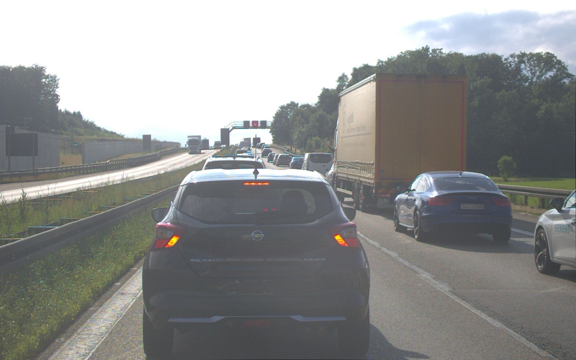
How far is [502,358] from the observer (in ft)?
26.6

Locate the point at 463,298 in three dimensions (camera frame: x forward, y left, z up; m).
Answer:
(11.71, -2.02, -1.38)

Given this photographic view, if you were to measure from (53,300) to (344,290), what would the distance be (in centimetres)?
336

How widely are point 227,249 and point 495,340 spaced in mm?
2836

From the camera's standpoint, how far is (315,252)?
7631mm

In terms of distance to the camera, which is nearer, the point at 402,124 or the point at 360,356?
the point at 360,356

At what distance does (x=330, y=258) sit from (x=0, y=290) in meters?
3.46

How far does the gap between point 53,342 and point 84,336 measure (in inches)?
22.0

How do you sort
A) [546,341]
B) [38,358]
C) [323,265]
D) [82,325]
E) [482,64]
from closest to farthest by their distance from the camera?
[323,265], [38,358], [546,341], [82,325], [482,64]

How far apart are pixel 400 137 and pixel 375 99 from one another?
94.1 inches

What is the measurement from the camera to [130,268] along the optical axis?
13853 mm

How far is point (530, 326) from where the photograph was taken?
9583mm

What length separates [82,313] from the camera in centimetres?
994

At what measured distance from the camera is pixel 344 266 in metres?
7.58

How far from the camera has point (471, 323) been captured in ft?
32.2

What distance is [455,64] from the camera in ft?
93.7

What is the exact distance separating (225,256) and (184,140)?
98 centimetres

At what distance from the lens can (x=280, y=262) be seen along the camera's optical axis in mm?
7452

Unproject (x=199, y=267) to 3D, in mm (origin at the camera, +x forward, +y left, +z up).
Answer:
(7461, 631, -657)

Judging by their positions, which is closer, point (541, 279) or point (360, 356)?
point (360, 356)

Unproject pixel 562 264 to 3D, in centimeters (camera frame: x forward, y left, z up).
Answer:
(1389, -373, -118)

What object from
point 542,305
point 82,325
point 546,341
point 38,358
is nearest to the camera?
point 38,358

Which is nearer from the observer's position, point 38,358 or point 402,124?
point 38,358
